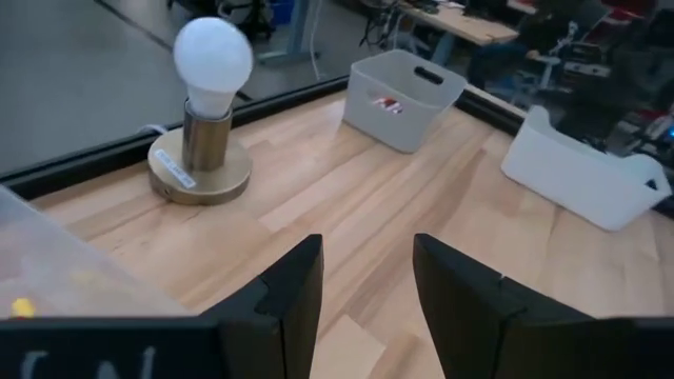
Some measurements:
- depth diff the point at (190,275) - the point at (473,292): 199 millimetres
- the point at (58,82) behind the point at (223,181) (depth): 1630 millimetres
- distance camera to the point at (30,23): 2387 millimetres
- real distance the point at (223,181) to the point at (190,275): 103 millimetres
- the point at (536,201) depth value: 495 millimetres
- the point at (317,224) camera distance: 349 millimetres
